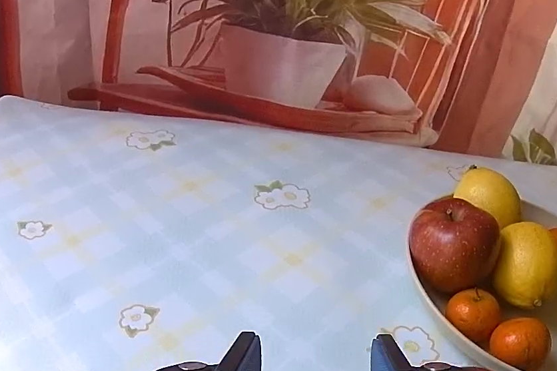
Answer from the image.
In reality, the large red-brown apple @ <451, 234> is 6.0 cm wide.
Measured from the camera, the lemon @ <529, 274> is 30.5 cm away.
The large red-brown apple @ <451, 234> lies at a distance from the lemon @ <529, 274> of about 6.2 cm.
